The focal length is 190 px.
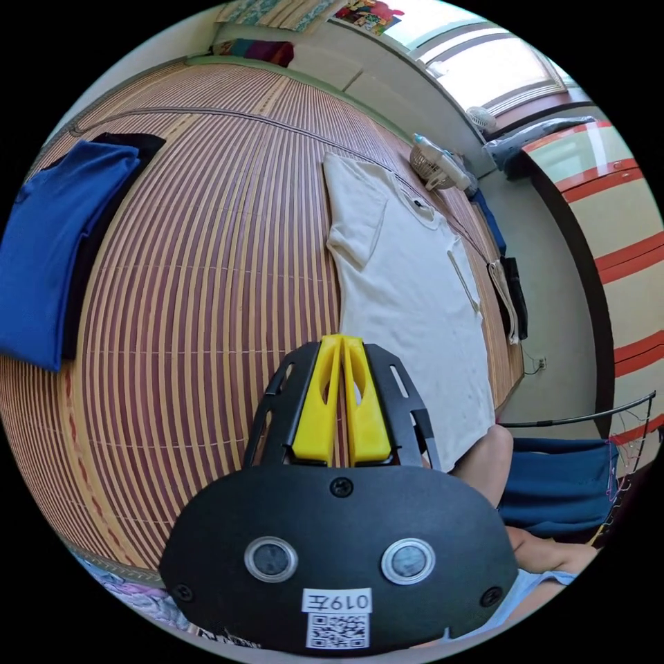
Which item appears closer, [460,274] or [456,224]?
[460,274]

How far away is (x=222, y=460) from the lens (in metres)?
0.164

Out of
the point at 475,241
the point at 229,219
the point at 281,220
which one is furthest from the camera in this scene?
the point at 475,241

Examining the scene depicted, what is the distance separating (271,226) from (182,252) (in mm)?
128

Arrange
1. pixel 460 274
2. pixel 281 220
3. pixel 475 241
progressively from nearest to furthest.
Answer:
pixel 281 220
pixel 460 274
pixel 475 241

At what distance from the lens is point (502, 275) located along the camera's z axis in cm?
89.0

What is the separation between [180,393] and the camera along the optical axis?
15.6 centimetres

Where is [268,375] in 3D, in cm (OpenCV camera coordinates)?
(-7.7, 4.2, 21.2)

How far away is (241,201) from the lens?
0.740ft

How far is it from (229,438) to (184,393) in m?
0.067

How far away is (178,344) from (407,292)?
0.381 metres

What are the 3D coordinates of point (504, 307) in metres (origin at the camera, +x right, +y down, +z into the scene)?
(1.036, -0.189, 0.921)

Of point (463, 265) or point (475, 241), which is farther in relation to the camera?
point (475, 241)

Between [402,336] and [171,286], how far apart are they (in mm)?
349

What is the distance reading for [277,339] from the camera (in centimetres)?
22.6

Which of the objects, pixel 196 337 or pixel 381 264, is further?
pixel 381 264

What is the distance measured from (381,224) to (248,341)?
34.6cm

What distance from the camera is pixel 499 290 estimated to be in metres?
0.928

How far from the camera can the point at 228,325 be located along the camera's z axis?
0.646 ft

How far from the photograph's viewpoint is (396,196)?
0.442 m

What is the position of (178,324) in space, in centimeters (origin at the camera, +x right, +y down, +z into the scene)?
(-16.5, -1.5, 16.6)

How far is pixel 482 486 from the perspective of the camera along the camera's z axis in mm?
476

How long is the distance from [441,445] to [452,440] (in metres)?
0.068
